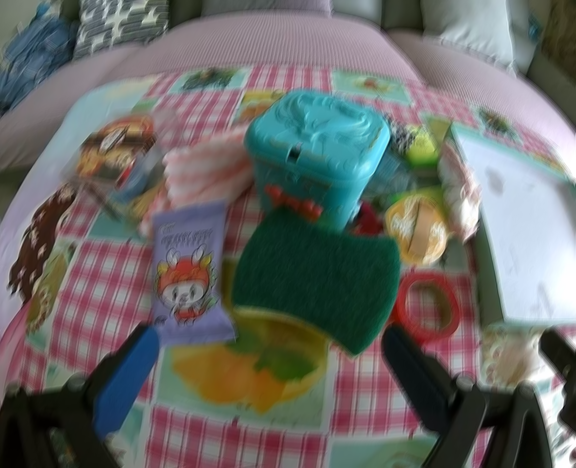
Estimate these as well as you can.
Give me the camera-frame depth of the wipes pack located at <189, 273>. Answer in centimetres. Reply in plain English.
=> From the viewpoint of this photo, the wipes pack located at <189, 273> is 17.0 cm away.
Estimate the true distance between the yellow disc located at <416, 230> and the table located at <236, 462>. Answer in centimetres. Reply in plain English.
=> distance from the yellow disc located at <416, 230> to the table located at <236, 462> is roughly 19.5 cm
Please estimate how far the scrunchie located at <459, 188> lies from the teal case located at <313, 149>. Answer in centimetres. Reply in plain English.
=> The direct distance between the scrunchie located at <459, 188> and the teal case located at <313, 149> works out to 12.2 cm.
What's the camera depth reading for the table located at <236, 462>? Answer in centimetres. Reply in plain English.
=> The camera is separated from the table located at <236, 462> by 11.9 cm.
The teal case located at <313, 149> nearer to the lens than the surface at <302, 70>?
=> Yes.
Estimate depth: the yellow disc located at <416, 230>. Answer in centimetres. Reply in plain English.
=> Seen from the camera, the yellow disc located at <416, 230> lies at a depth of 16.5 cm.
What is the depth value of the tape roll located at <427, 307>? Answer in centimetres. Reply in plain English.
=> From the lens, the tape roll located at <427, 307> is about 17.7 cm away.
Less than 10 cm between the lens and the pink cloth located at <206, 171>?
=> No.
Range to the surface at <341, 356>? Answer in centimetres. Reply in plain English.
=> The range from the camera to the surface at <341, 356> is 16.0 cm.
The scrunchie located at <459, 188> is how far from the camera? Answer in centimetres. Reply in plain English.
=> The range from the camera to the scrunchie located at <459, 188> is 16.9 cm.
